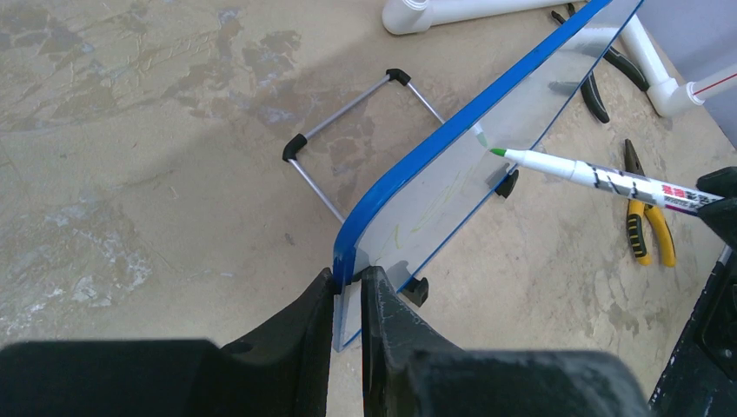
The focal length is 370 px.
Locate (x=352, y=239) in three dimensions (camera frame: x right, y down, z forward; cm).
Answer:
(-0.6, 0.8, 10.6)

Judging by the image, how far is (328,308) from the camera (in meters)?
0.115

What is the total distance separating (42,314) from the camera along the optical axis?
0.234 metres

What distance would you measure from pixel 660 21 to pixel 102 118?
2.522 feet

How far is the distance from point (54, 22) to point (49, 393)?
0.360 meters

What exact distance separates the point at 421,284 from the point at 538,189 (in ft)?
0.642

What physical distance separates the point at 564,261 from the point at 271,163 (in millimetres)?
315

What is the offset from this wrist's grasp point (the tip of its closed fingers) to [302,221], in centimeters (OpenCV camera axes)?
(-5.1, -1.6, 15.9)

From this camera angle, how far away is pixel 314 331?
0.088 metres

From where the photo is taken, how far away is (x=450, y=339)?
330mm

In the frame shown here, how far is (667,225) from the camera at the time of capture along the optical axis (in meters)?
0.447

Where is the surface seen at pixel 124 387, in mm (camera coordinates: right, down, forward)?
(-21, 15, 31)

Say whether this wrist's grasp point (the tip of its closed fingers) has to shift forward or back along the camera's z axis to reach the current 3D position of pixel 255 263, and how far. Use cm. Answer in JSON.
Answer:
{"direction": "forward", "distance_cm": 13.8}

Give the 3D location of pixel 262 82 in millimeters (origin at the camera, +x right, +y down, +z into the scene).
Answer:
(-97, -112, 323)

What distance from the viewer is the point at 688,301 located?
17.76 inches

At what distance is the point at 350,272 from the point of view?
0.409 ft

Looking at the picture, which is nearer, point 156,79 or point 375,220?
point 375,220

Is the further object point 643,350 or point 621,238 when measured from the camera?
point 621,238

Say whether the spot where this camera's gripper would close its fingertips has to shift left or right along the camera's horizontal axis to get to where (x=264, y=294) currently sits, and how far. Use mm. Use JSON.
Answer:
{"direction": "left", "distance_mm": 75}

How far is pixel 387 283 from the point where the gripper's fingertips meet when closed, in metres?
0.023

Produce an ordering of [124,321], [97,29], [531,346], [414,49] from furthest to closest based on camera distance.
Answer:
[414,49]
[531,346]
[97,29]
[124,321]

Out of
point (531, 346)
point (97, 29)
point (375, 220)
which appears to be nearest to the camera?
point (375, 220)

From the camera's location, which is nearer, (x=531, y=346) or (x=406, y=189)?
(x=406, y=189)

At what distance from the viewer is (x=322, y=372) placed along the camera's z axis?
0.323 ft

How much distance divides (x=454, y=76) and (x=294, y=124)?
189 mm

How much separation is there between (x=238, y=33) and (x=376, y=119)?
143 mm

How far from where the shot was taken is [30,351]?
1.30 inches
